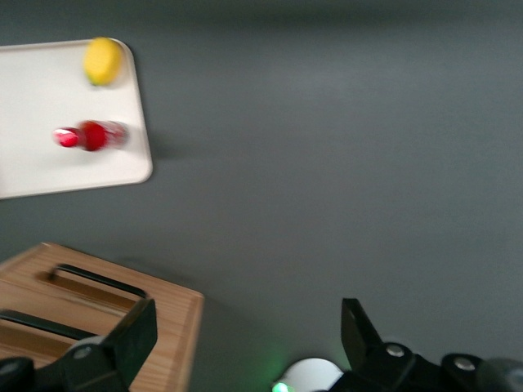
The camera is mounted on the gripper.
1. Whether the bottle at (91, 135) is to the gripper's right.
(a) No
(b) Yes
(a) No
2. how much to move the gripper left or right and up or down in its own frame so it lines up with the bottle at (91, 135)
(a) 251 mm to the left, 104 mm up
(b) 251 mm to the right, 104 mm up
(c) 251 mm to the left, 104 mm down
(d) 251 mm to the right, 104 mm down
(a) 251 mm to the left, 104 mm up
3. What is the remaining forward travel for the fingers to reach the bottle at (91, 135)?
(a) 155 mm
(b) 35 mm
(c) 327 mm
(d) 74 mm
(c) 327 mm
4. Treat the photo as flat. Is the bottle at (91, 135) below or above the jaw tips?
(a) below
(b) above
(b) above
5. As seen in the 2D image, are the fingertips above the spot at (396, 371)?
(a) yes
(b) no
(a) yes
